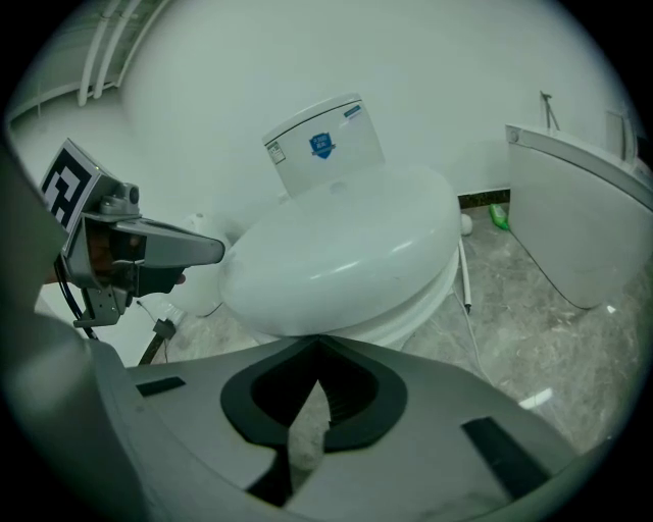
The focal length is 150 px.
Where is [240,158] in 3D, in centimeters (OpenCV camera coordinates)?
(-52.1, -64.6, 80.8)

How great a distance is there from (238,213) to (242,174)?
320 millimetres

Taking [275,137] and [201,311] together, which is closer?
[275,137]

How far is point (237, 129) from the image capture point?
2.249ft

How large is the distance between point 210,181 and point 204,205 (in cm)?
25.3

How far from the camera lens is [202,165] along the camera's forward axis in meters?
0.852

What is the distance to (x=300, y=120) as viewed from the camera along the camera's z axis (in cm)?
35.3

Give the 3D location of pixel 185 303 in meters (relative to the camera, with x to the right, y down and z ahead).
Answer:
(-0.920, 0.291, 0.812)

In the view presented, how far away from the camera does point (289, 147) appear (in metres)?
0.409

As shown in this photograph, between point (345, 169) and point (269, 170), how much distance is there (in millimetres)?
641

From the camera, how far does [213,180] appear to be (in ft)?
3.044

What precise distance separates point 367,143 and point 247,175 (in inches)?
32.91

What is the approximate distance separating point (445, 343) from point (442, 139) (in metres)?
0.920

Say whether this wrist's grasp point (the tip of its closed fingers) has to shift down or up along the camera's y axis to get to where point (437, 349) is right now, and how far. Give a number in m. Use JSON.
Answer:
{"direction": "down", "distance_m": 0.211}

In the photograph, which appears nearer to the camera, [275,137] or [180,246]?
[180,246]

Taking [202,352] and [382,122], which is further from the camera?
[202,352]

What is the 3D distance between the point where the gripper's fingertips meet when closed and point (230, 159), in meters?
1.170

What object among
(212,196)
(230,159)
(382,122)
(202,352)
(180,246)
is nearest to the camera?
(180,246)

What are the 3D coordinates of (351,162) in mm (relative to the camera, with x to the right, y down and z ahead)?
(86, -288, 407)

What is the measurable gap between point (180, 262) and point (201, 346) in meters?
1.035

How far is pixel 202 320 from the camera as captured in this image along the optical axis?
3.068 ft

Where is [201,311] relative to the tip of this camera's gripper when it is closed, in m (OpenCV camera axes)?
(-0.860, 0.316, 0.804)

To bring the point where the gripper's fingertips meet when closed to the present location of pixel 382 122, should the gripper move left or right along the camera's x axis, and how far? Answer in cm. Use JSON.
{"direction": "right", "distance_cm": 29.9}

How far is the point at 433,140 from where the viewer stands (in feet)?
1.850

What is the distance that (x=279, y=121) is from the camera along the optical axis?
649 mm

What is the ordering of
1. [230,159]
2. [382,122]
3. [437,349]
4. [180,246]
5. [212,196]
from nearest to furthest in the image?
[180,246] < [437,349] < [382,122] < [230,159] < [212,196]

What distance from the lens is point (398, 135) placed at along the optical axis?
0.598 m
